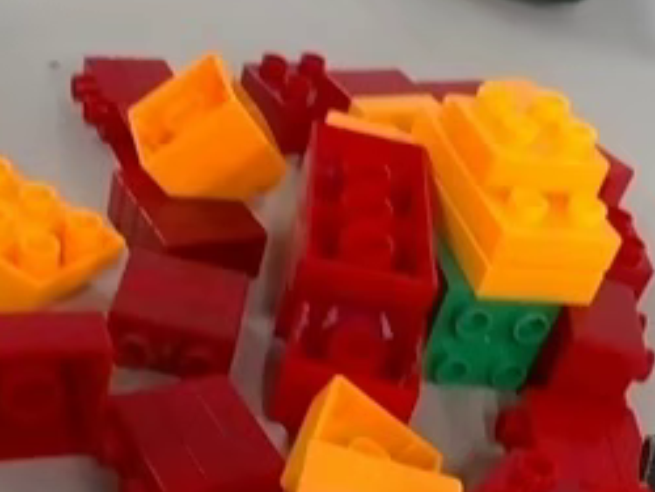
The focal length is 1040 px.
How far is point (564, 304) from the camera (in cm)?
24.3
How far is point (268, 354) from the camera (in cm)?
25.1
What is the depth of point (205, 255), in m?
0.258
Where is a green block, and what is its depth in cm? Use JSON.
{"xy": [491, 336], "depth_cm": 24.8}
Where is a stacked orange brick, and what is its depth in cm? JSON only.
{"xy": [527, 200], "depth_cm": 22.9}
